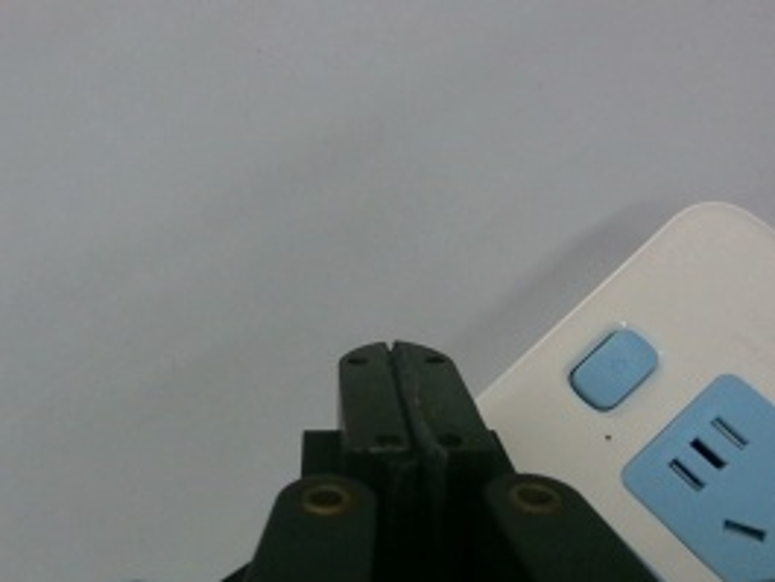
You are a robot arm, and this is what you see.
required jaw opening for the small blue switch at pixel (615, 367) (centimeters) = 1
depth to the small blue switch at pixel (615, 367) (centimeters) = 14
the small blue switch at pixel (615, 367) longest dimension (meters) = 0.02
